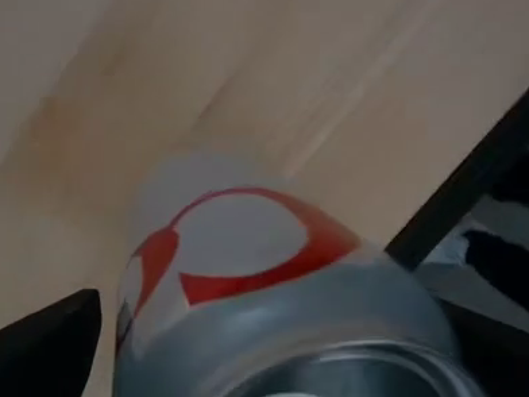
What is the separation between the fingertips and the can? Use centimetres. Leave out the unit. 4.6
